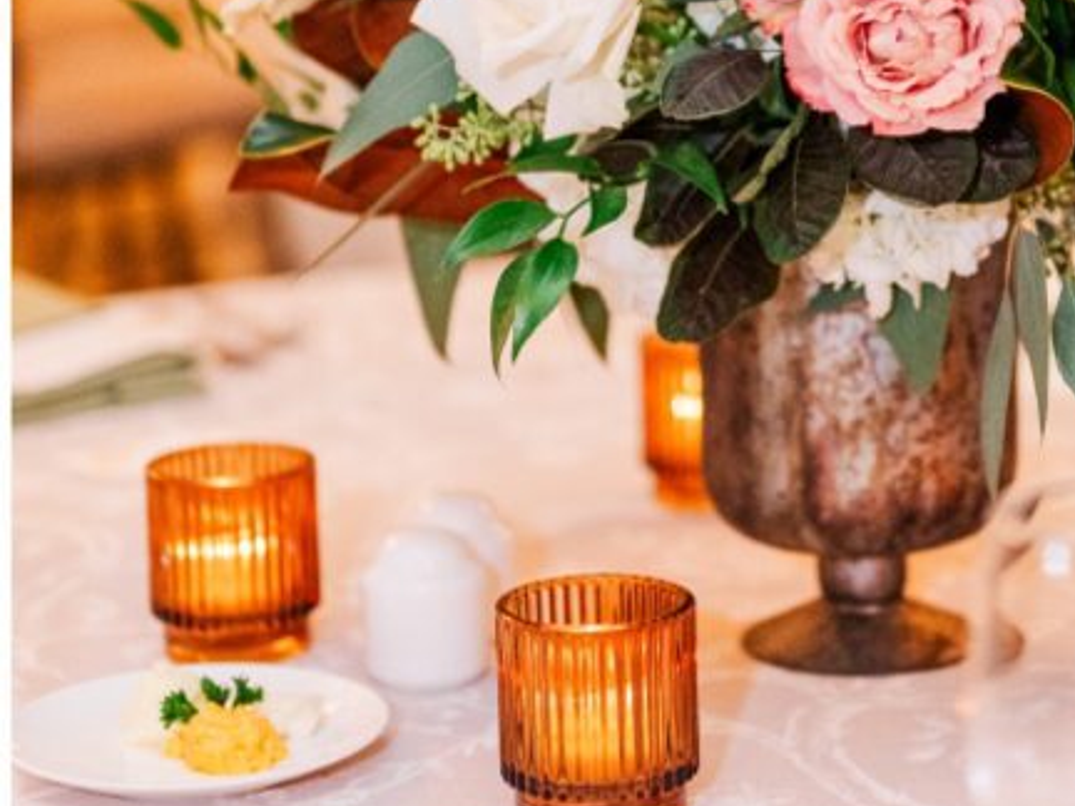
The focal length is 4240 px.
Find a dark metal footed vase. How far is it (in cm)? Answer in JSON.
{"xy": [849, 468], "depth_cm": 138.9}
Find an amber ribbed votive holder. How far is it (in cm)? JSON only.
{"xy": [598, 707], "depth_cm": 126.1}
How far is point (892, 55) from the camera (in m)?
1.237
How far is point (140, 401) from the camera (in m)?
1.723
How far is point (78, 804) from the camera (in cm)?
130.0
